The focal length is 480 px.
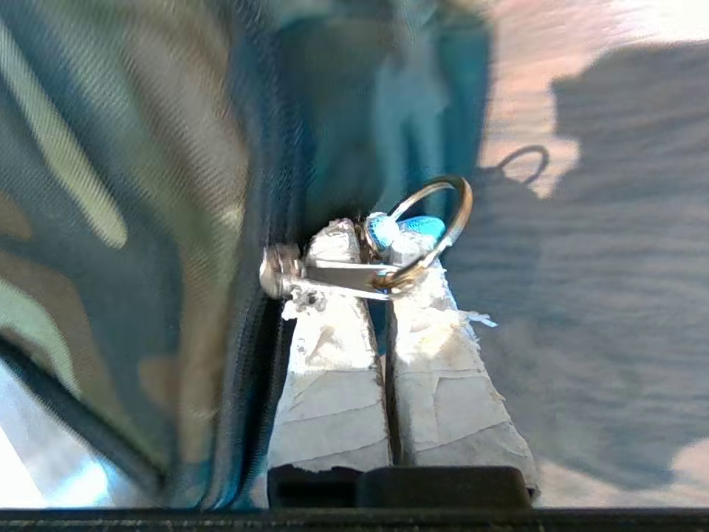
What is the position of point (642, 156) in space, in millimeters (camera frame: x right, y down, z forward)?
(124, -47, 211)

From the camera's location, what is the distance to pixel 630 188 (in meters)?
0.219

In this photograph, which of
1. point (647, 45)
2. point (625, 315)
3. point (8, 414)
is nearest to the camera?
point (647, 45)

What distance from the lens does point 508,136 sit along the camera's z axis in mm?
235

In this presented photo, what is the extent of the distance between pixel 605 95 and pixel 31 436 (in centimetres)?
112.7

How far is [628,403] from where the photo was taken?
260 millimetres

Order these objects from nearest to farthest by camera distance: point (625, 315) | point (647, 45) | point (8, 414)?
point (647, 45) < point (625, 315) < point (8, 414)

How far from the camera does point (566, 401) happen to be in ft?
0.912

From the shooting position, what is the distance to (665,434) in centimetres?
25.6

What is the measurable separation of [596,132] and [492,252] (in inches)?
3.06

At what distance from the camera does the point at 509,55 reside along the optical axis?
0.220 metres

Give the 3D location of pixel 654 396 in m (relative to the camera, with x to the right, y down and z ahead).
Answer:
(0.154, 0.067, 0.251)

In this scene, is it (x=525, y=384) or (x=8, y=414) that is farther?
(x=8, y=414)

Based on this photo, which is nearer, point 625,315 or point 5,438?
point 625,315

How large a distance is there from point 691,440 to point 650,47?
7.56 inches

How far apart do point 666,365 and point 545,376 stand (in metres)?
0.060

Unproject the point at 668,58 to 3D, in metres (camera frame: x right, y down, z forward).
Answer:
(0.123, -0.081, 0.193)

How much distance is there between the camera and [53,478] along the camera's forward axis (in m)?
0.977

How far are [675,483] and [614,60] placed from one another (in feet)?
0.728

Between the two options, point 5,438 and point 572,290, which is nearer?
point 572,290

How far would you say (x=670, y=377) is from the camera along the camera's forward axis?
24.3 centimetres

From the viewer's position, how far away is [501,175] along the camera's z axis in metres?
0.245

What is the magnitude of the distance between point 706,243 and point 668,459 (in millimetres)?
124
